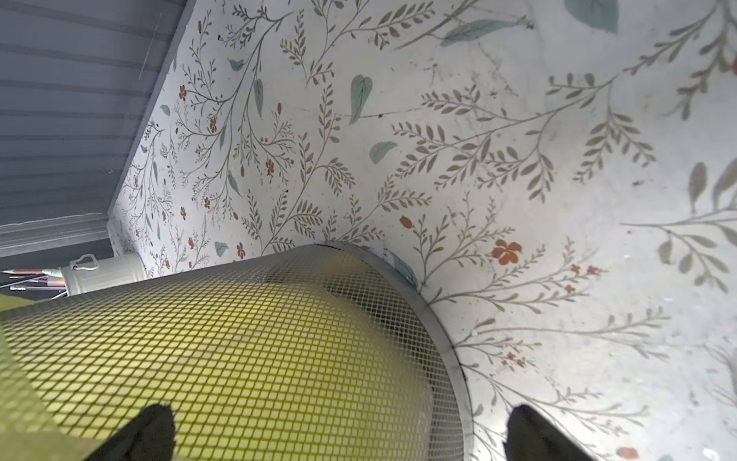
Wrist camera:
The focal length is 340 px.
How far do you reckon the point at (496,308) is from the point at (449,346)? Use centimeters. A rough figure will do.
4
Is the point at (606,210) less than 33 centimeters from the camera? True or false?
true
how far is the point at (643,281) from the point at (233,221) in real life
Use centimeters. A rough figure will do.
35
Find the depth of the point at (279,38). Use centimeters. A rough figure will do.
28
